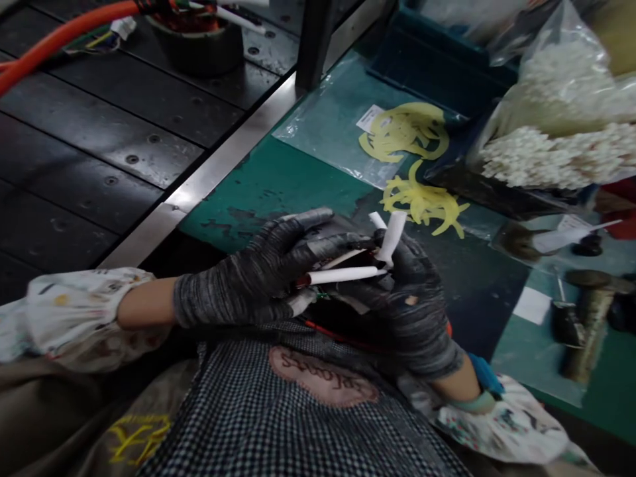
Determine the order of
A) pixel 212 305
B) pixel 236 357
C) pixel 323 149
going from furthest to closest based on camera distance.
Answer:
pixel 323 149
pixel 236 357
pixel 212 305

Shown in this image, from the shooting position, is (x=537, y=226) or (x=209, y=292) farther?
(x=537, y=226)

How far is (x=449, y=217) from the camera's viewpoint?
36.0cm

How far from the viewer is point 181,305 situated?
0.492 ft

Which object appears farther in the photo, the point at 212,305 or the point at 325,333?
the point at 325,333

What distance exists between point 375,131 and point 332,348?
0.469m

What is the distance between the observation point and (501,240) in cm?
37.9

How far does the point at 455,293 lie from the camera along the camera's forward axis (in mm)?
347

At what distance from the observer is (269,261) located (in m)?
0.171

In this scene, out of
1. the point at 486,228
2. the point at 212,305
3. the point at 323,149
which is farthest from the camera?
the point at 486,228

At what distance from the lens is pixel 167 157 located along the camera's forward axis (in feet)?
0.893

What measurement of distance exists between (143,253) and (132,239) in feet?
0.098

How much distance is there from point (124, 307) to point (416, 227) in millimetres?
380

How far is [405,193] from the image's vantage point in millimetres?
345

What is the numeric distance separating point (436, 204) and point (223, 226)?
1.075ft

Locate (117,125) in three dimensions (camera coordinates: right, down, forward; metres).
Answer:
(-0.291, -0.218, 0.262)

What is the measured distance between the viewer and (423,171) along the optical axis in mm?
361

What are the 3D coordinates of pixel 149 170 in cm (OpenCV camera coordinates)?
(-24.1, -12.9, 26.5)

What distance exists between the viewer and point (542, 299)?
38.4 cm

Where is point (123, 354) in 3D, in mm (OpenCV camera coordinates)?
(-174, 138, 161)

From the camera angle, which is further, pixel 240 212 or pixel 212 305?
pixel 240 212

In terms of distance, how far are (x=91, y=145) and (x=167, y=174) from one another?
0.122 m

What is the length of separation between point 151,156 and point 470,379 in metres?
0.504
